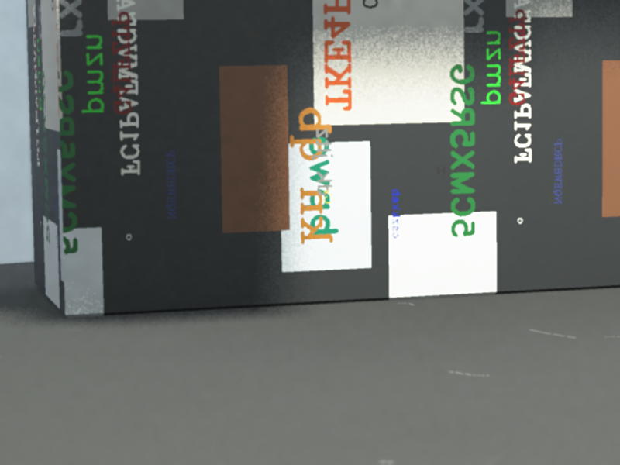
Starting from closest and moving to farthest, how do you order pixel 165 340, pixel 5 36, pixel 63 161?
pixel 165 340 → pixel 63 161 → pixel 5 36

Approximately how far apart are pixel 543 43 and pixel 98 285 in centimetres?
12.2

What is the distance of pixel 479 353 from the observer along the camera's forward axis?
0.325 meters

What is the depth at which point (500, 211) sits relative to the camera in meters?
0.405

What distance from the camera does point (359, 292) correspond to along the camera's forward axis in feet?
1.303

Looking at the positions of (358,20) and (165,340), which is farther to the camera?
(358,20)

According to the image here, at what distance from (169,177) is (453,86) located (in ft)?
0.237

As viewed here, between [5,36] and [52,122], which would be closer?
[52,122]

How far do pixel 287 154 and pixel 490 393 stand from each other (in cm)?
12.0

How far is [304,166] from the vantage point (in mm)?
391

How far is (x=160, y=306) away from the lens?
38.4cm

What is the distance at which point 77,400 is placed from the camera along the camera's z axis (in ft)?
0.932

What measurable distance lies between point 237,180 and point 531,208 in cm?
7.4

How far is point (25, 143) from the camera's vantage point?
9.618 feet

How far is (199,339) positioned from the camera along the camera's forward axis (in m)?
0.347

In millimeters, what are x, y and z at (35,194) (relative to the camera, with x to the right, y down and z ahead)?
(-71, -10, 428)

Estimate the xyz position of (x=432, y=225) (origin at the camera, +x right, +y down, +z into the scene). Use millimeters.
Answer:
(30, -2, 401)

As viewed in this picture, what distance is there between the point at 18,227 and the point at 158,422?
271.4 cm

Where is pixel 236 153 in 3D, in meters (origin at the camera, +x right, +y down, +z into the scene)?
(-0.017, -0.018, 0.386)

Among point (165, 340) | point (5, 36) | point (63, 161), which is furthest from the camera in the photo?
point (5, 36)

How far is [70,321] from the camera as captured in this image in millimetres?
375

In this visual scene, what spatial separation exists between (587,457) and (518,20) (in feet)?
0.607

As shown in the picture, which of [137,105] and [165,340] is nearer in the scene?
[165,340]
